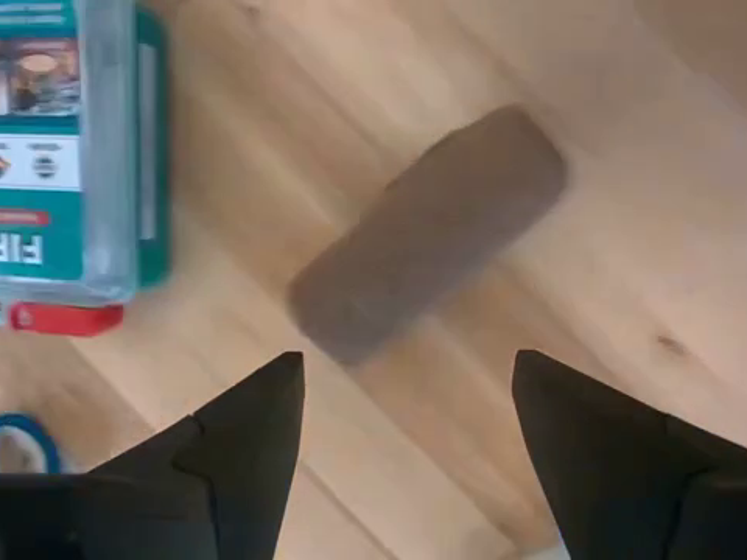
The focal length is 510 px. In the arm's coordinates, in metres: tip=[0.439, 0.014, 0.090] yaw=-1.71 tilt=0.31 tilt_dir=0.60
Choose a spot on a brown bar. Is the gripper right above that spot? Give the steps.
Brown bar: at (430, 234)
Where the gripper would land: (437, 298)
Gap right in the picture ≈ -0.003 m
Gap up in the picture ≈ 0.026 m
Picture right, in the arm's axes = (cos(yaw), sin(yaw)) = (cos(-1.71), sin(-1.71)) = (-0.139, -0.990)
Picture up, in the arm's axes = (-sin(yaw), cos(yaw)) = (0.990, -0.139)
Move = gap right × picture right + gap up × picture up = -0.003 × (-0.139, -0.990) + 0.026 × (0.990, -0.139) = (0.026, -0.001) m
New position = tip + move = (0.439, 0.014) + (0.026, -0.001) = (0.465, 0.013) m
Length of the move = √(0.026² + (-0.001)²) = 0.026 m
Lined up (within 0.02 m)? 0.026 ≥ 0.02, so no
